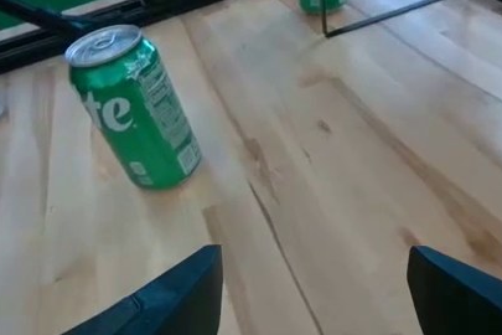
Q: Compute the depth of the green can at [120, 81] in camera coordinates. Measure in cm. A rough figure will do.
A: Approx. 27 centimetres
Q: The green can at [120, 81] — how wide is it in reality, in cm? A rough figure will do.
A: Approx. 6 centimetres
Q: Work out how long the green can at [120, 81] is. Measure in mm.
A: Approx. 126 millimetres
